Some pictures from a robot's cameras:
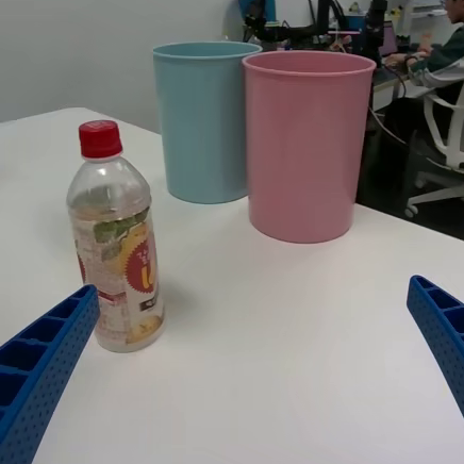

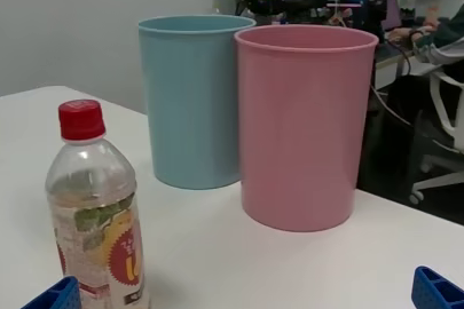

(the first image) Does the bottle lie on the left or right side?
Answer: left
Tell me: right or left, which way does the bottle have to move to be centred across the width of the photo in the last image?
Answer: right
